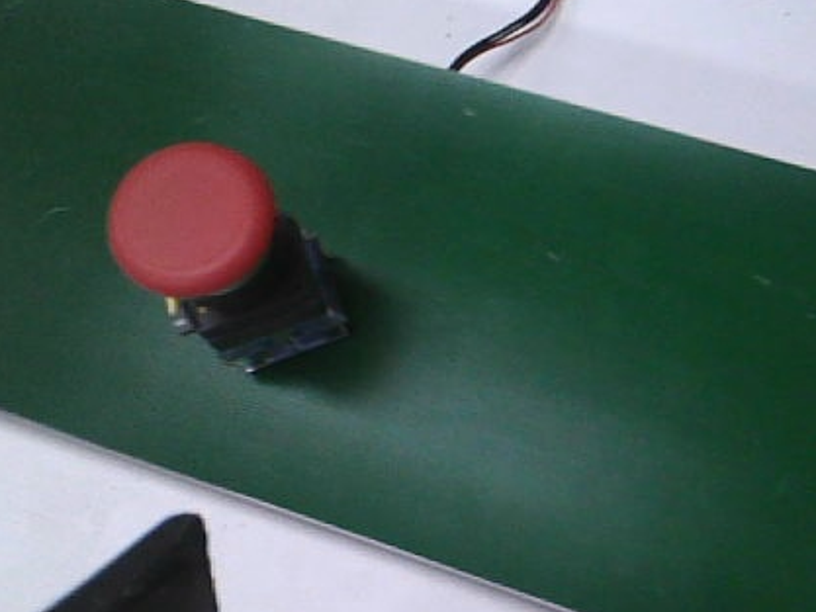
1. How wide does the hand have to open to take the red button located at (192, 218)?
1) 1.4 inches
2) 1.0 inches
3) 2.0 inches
1) 1.4 inches
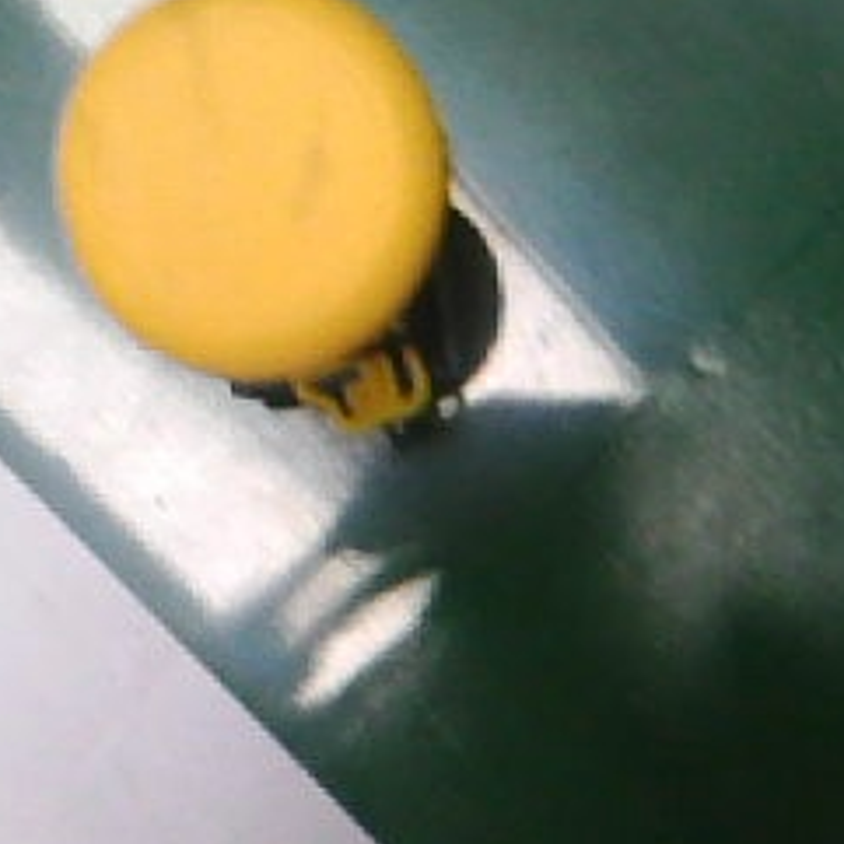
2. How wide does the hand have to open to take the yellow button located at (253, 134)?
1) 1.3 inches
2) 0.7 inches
1) 1.3 inches
